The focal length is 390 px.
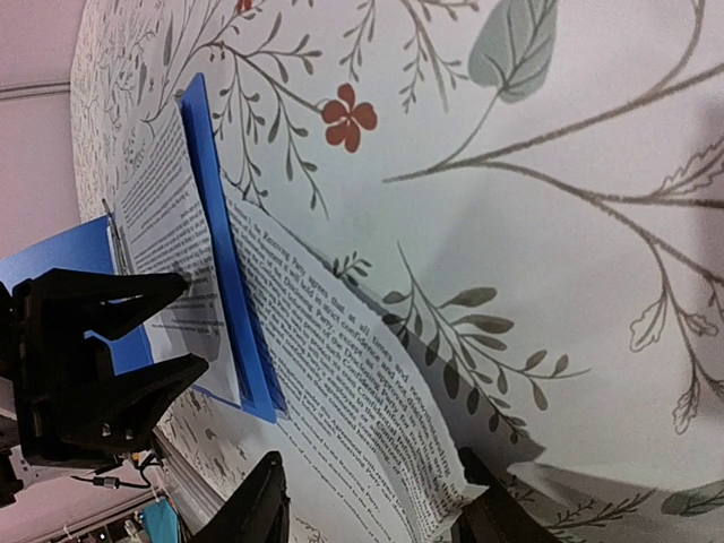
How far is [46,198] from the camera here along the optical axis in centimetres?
65.1

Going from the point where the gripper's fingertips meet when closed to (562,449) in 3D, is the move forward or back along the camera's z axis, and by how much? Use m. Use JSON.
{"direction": "back", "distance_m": 0.021}

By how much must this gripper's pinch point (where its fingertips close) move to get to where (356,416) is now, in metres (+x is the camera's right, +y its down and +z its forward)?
(-0.004, -0.005, 0.026)

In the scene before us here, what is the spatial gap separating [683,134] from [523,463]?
3.07 inches

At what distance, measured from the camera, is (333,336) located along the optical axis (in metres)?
0.12

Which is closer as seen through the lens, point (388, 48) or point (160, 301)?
point (388, 48)

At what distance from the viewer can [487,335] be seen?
81 millimetres

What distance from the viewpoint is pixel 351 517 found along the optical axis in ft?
0.46

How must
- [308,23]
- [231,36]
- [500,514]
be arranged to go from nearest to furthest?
[500,514] → [308,23] → [231,36]

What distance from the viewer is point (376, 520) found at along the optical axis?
5.00 inches

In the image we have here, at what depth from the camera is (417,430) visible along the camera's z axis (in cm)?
9.9

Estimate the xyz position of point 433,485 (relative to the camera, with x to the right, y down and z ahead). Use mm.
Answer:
(20, 62, 97)

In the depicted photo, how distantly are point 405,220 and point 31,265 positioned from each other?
16.28 inches

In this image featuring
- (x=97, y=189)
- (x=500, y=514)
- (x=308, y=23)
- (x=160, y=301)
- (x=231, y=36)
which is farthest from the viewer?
(x=97, y=189)

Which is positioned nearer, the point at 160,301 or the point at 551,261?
the point at 551,261

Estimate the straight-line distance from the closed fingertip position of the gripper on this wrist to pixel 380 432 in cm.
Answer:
2.0

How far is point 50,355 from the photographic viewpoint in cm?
14.4

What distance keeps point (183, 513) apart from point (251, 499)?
0.83 m

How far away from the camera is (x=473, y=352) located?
0.08 metres

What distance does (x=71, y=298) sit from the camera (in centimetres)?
15.9

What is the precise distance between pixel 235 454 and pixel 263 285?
15.2 centimetres

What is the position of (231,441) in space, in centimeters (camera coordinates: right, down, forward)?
(-8.7, 11.3, 22.6)

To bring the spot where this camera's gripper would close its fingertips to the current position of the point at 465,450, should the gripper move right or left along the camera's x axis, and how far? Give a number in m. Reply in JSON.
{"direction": "right", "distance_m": 0.024}

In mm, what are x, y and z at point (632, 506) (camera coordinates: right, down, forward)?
(60, 53, 60)

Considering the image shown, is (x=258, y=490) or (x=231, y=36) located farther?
(x=231, y=36)

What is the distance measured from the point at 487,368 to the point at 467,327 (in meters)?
0.01

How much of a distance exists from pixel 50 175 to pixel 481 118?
37.67 inches
